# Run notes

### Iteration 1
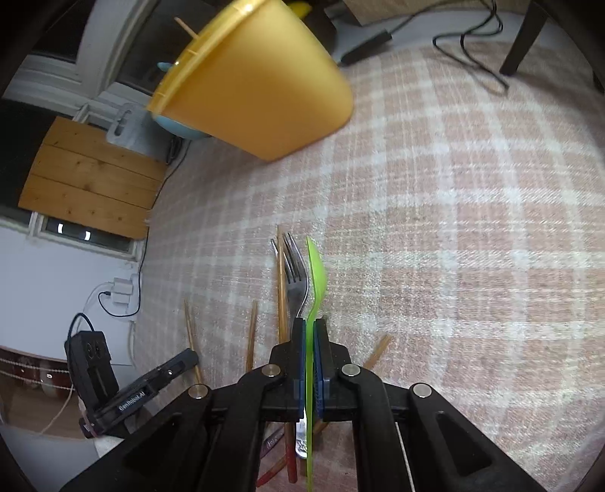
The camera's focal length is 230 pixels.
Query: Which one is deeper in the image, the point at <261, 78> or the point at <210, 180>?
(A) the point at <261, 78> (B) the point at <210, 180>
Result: B

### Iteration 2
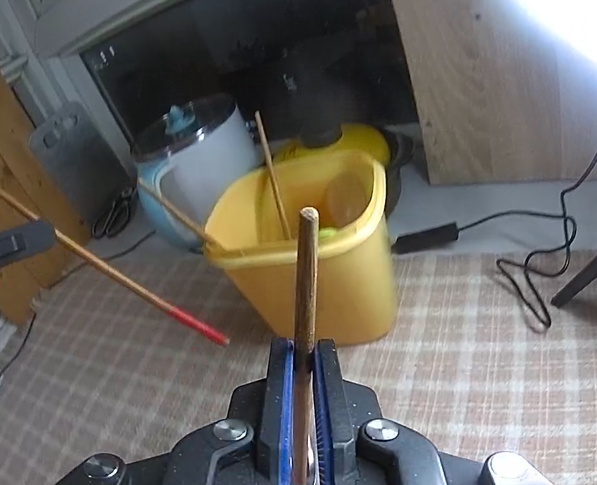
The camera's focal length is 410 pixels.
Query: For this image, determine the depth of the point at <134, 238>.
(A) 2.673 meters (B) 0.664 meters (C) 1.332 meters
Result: B
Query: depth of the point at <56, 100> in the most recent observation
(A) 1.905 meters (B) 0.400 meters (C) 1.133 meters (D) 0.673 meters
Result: D
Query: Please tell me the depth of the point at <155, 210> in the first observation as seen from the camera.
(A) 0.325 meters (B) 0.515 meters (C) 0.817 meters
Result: B
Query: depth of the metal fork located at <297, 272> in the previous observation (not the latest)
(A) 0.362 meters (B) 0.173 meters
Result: B
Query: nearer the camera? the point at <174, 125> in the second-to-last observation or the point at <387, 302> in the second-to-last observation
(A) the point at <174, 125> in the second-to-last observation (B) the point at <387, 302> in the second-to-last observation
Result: B
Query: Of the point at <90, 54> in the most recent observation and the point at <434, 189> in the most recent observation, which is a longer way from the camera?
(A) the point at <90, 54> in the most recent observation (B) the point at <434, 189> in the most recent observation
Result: A
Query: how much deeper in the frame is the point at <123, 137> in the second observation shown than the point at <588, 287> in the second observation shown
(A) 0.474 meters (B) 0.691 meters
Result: A
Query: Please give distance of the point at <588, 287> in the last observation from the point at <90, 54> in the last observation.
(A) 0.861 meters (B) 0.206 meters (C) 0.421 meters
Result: A
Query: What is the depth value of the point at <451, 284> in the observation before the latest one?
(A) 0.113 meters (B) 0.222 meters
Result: A
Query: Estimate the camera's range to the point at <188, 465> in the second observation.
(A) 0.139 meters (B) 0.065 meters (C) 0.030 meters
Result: B
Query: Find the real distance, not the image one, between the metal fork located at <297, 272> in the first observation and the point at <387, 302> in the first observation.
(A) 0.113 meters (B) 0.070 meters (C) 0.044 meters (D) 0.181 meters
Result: B
